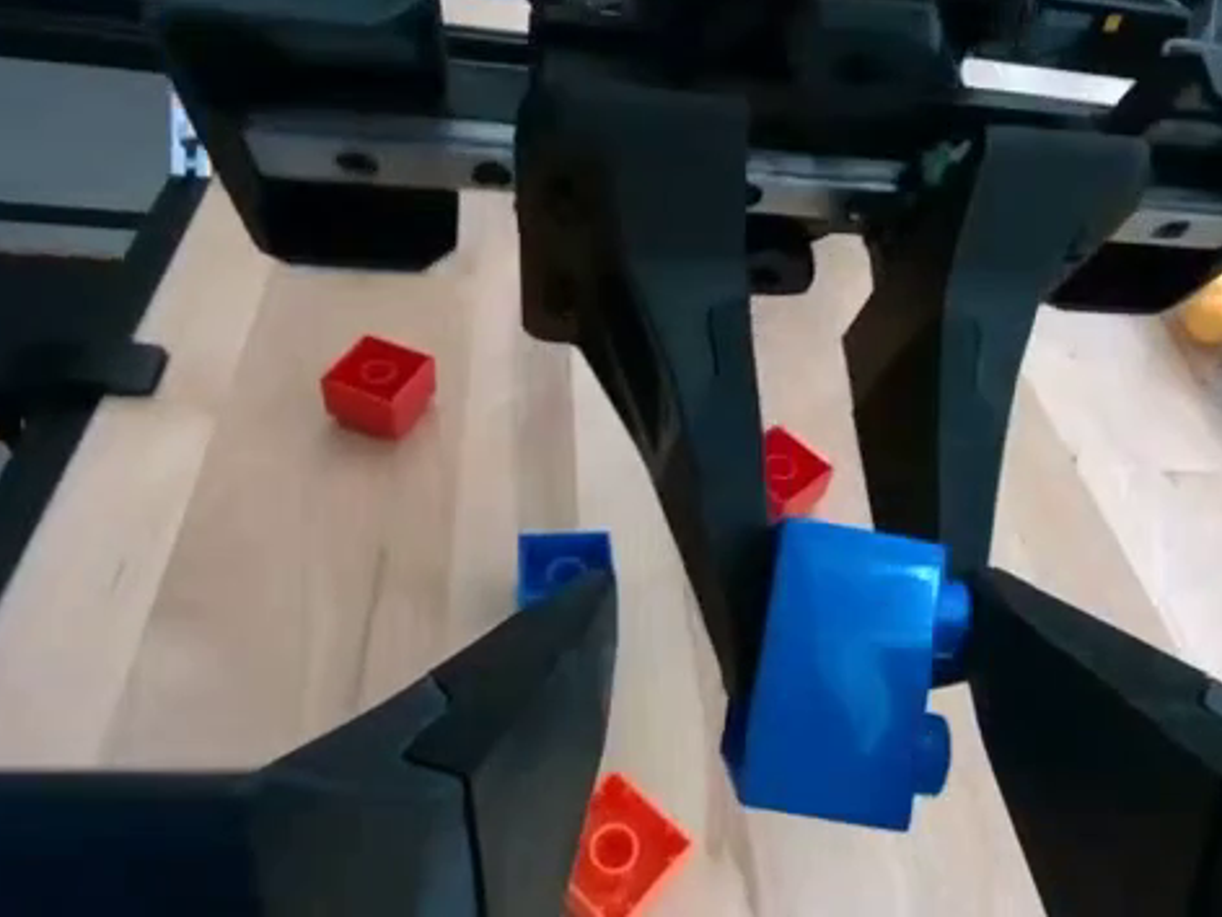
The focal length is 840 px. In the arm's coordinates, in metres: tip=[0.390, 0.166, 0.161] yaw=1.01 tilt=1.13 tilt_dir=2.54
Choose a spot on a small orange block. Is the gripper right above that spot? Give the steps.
Small orange block: pixel (633, 848)
Spot straight below the gripper: (790, 597)
Error right in the picture ≈ -0.018 m
Error up in the picture ≈ 0.019 m (as if seen from straight overhead; perspective puts the point's pixel below the landing spot)
Picture right, in the arm's axes = (cos(yaw), sin(yaw)) = (cos(1.01), sin(1.01)) = (0.532, 0.847)
Picture up, in the arm's axes = (-sin(yaw), cos(yaw)) = (-0.847, 0.532)
Move = error right * picture right + error up * picture up = -0.018 * (0.532, 0.847) + 0.019 * (-0.847, 0.532) = (-0.026, -0.005) m
Target = tip + move = (0.390, 0.166) + (-0.026, -0.005) = (0.364, 0.161) m
Length of the move = sqrt((-0.026)^2 + (-0.005)^2) = 0.026 m
Lined up (within 0.02 m)? 0.026 >= 0.02, so no
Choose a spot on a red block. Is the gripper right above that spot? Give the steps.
Red block: pixel (379, 382)
Spot straight below the gripper: (790, 597)
Error right in the picture ≈ -0.129 m
Error up in the picture ≈ 0.188 m
Picture right, in the arm's axes = (cos(yaw), sin(yaw)) = (cos(1.01), sin(1.01)) = (0.532, 0.847)
Picture up, in the arm's axes = (-sin(yaw), cos(yaw)) = (-0.847, 0.532)
Move = error right * picture right + error up * picture up = -0.129 * (0.532, 0.847) + 0.188 * (-0.847, 0.532) = (-0.228, -0.009) m
Target = tip + move = (0.390, 0.166) + (-0.228, -0.009) = (0.162, 0.157) m
Length of the move = sqrt((-0.228)^2 + (-0.009)^2) = 0.228 m
Lined up (within 0.02 m)? 0.228 >= 0.02, so no
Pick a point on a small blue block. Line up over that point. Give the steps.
Small blue block: pixel (557, 553)
Spot straight below the gripper: (790, 597)
Error right in the picture ≈ -0.050 m
Error up in the picture ≈ 0.115 m
Picture right, in the arm's axes = (cos(yaw), sin(yaw)) = (cos(1.01), sin(1.01)) = (0.532, 0.847)
Picture up, in the arm's axes = (-sin(yaw), cos(yaw)) = (-0.847, 0.532)
Move = error right * picture right + error up * picture up = -0.050 * (0.532, 0.847) + 0.115 * (-0.847, 0.532) = (-0.124, 0.019) m
Target = tip + move = (0.390, 0.166) + (-0.124, 0.019) = (0.266, 0.185) m
Length of the move = sqrt((-0.124)^2 + 0.019^2) = 0.125 m
Lined up to begin with (within 0.02 m)? 0.125 >= 0.02, so no
